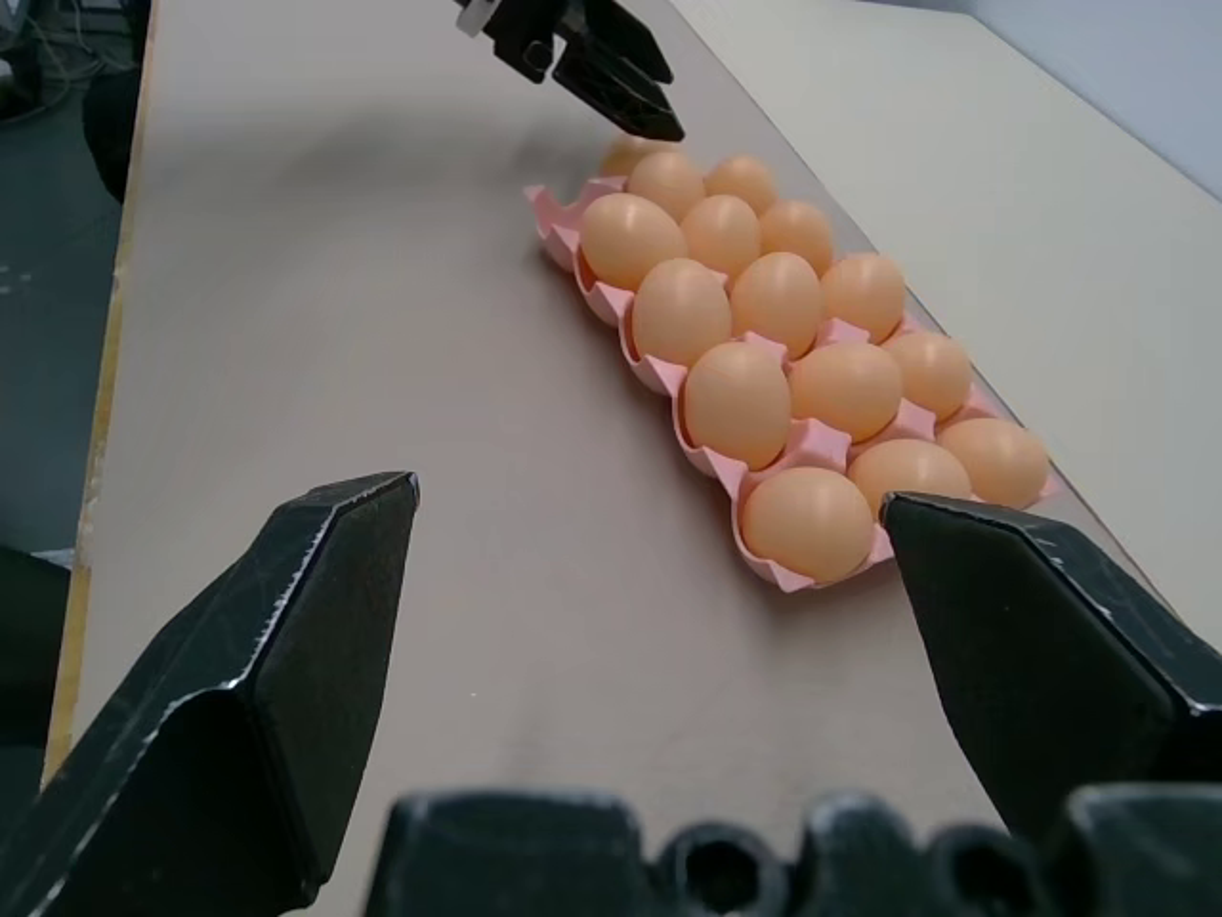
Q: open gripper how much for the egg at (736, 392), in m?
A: 0.040
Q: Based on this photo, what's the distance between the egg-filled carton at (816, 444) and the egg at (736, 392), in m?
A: 0.035
